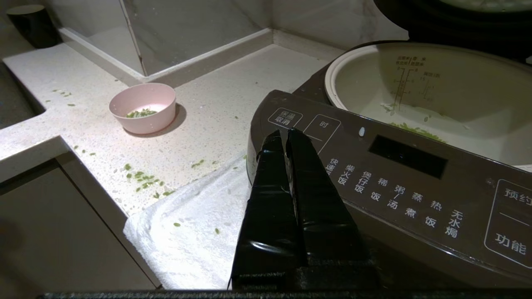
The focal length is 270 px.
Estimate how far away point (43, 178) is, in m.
0.523
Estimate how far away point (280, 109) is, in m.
0.209
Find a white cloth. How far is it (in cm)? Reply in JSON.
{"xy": [187, 252], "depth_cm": 32.1}
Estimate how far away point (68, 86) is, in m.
0.624
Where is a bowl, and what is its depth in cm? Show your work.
Pixel: (150, 96)
Edge pixels: (109, 109), (175, 107)
Size in pixels = √((175 - 109)² + (109 - 107)²) = 66 px
True size ≈ 12.2 cm
Depth = focal length · true size / size in pixels = 270 · 12.2 / 66 = 49.9 cm
